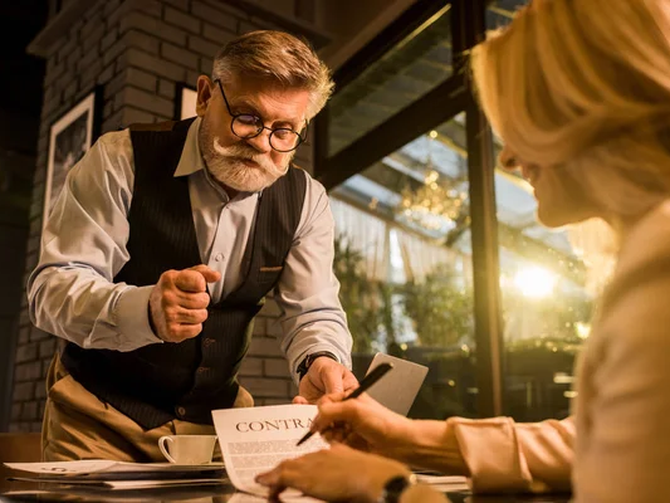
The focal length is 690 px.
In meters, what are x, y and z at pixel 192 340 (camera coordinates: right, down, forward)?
(-0.29, 0.18, 1.40)

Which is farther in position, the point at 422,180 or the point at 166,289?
the point at 422,180

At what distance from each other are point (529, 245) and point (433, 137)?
77 centimetres

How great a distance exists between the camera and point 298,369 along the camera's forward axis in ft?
4.64

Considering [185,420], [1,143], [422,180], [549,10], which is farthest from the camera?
[1,143]

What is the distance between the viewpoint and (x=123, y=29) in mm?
3093

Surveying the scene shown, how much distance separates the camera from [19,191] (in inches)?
235

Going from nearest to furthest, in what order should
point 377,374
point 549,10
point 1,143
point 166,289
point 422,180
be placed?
point 549,10 → point 377,374 → point 166,289 → point 422,180 → point 1,143

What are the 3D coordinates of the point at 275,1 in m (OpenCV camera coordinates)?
(-0.31, -1.32, 3.68)

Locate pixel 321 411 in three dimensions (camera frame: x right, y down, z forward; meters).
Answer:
(-0.02, 0.18, 0.80)

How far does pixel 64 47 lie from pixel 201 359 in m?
2.78

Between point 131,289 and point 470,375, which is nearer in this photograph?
point 131,289

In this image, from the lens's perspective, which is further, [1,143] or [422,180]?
[1,143]

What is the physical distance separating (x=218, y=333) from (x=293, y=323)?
0.19m

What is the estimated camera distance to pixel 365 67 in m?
3.82

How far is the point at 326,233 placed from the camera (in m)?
1.65

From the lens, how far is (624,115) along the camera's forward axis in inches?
22.0

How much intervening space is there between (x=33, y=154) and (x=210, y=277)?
15.7ft

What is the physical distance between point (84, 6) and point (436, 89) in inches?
69.6

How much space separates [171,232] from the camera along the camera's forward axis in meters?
1.42

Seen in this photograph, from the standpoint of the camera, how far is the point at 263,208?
60.4 inches

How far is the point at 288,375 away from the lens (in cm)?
330

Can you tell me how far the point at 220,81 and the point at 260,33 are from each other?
13cm
